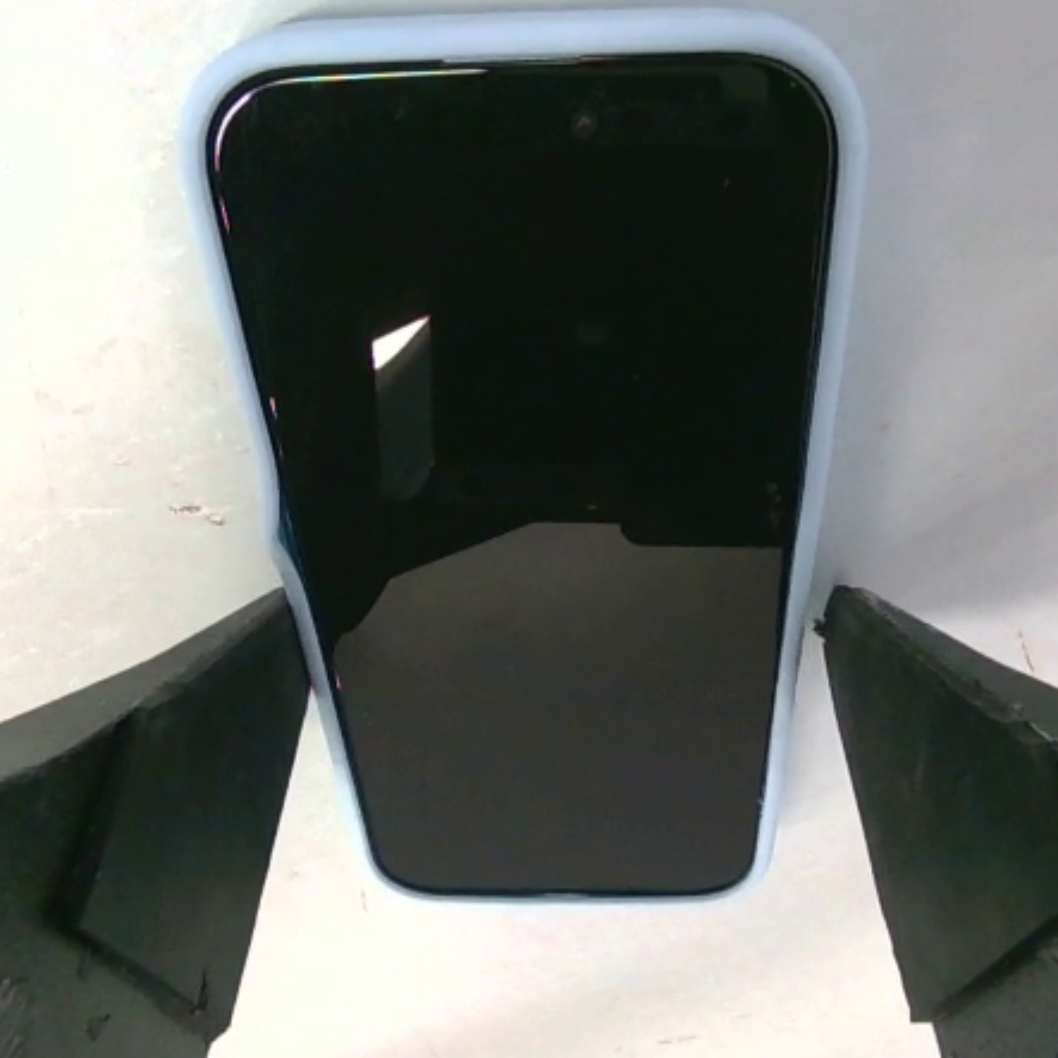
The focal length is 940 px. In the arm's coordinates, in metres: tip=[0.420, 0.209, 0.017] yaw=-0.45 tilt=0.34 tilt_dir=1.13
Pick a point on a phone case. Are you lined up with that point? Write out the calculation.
Phone case: pixel (495, 37)
Where the gripper would land: (569, 601)
Gap right in the picture ≈ -0.006 m
Gap up in the picture ≈ 0.082 m
Picture right, in the arm's axes = (cos(yaw), sin(yaw)) = (cos(-0.45), sin(-0.45)) = (0.900, -0.435)
Picture up, in the arm's axes = (-sin(yaw), cos(yaw)) = (0.435, 0.900)
Move = gap right × picture right + gap up × picture up = -0.006 × (0.900, -0.435) + 0.082 × (0.435, 0.900) = (0.030, 0.076) m
New position = tip + move = (0.420, 0.209) + (0.030, 0.076) = (0.450, 0.285) m
Length of the move = √(0.030² + 0.076²) = 0.082 m
Lined up (within 0.02 m)? 0.082 ≥ 0.02, so no
